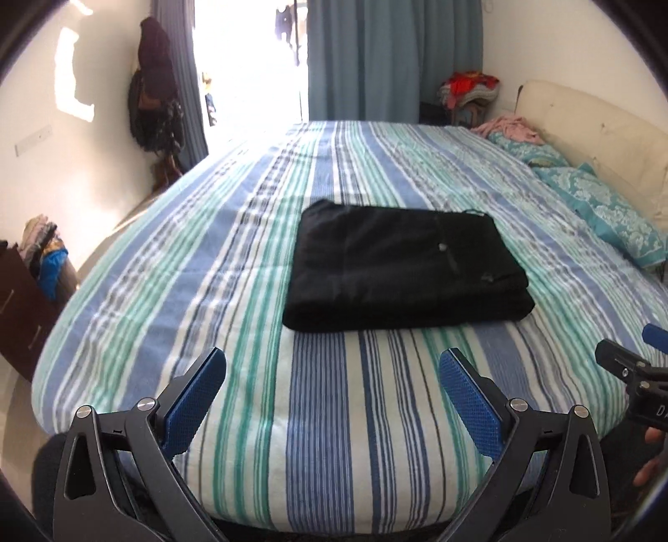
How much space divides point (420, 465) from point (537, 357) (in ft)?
0.658

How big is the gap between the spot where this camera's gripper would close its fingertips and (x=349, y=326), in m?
0.146

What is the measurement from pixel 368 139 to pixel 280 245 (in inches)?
35.80

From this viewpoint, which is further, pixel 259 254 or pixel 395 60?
pixel 395 60

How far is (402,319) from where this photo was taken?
272 millimetres

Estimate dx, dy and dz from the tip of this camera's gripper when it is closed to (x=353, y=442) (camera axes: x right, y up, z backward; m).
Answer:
(0.019, -0.105, -0.056)

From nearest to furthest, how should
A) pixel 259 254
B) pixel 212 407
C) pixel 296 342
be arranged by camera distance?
pixel 212 407
pixel 296 342
pixel 259 254

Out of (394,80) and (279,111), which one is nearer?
(394,80)

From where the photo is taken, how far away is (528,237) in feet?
1.500

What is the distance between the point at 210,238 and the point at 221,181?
32.7cm

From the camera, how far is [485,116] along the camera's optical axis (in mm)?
1799

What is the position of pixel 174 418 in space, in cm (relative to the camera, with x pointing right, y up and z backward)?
(-4.9, -4.4, -6.1)

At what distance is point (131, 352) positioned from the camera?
0.253 m

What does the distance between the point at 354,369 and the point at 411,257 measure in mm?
158

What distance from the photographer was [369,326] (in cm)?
27.5

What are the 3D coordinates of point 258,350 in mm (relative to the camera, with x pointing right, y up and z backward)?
(-78, -79, -263)

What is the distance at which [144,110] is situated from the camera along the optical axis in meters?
1.419

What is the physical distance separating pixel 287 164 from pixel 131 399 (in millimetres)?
758

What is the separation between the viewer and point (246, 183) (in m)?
0.657

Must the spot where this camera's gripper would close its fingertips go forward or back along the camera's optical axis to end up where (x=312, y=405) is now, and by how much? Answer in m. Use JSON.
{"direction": "forward", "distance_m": 0.084}

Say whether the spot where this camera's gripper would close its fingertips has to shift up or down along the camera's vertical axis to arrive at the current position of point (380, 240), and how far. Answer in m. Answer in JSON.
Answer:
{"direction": "up", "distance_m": 0.086}

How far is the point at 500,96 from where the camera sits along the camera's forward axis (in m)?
1.521

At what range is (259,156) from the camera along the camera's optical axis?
85.8cm

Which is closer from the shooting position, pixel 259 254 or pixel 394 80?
pixel 259 254

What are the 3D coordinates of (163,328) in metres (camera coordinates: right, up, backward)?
(-0.221, -0.067, -0.286)

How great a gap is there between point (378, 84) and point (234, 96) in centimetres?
186.5

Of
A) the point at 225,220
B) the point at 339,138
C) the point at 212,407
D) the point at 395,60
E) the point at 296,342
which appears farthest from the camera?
the point at 395,60
